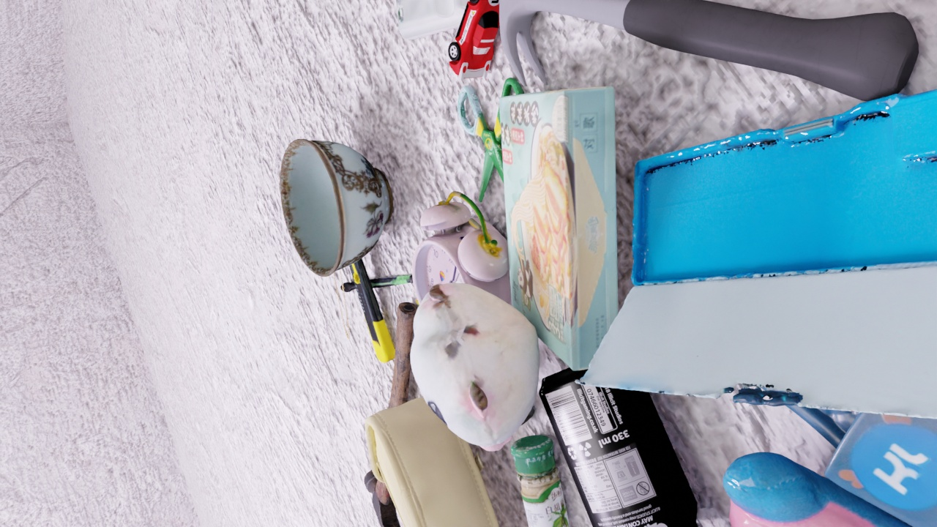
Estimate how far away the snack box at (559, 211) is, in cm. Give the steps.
Edges: (568, 89), (573, 369)
Physical size across the line of sight ≈ 21.6 cm
Apparent size = sqrt((573 - 568)^2 + (369 - 89)^2) = 280 px
Focal length ≈ 670 px
Distance = focal length * physical size / apparent size = 670 * 21.6 / 280 = 51.7 cm
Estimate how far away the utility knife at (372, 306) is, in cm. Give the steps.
Edges: (356, 262), (389, 361)
Physical size across the line of sight ≈ 13.4 cm
Apparent size = sqrt((389 - 356)^2 + (361 - 262)^2) = 104 px
Distance = focal length * physical size / apparent size = 670 * 13.4 / 104 = 86.3 cm
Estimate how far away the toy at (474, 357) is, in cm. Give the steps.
Edges: (474, 286), (474, 445)
Physical size across the line of sight ≈ 13.3 cm
Apparent size = 445 - 286 = 159 px
Distance = focal length * physical size / apparent size = 670 * 13.3 / 159 = 56.0 cm
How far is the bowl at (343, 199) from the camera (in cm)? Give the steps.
Edges: (328, 141), (328, 276)
Physical size across the line of sight ≈ 16.0 cm
Apparent size = 276 - 141 = 135 px
Distance = focal length * physical size / apparent size = 670 * 16.0 / 135 = 79.4 cm
